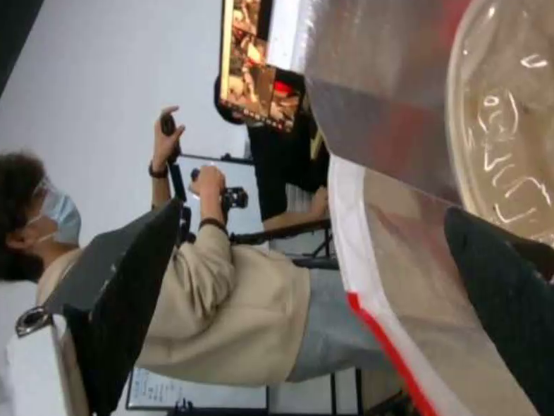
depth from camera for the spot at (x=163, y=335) Maybe 83 cm.
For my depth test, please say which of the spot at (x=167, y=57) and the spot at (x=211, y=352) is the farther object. Looks like the spot at (x=167, y=57).
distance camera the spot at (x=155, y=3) It's roughly 343 cm from the lens.
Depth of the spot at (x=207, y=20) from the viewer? I'd estimate 349 cm.
